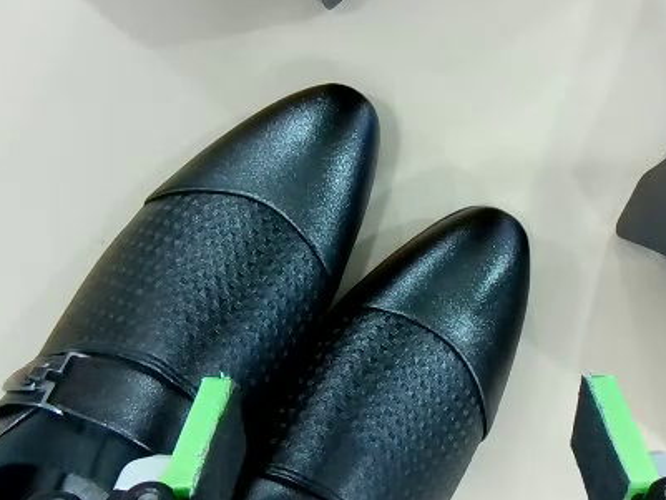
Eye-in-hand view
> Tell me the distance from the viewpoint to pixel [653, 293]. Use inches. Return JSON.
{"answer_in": 10.7}
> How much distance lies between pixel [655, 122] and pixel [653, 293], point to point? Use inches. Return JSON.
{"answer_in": 3.6}
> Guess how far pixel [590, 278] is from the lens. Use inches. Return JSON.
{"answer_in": 10.6}
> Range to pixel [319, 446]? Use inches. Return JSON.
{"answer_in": 7.3}
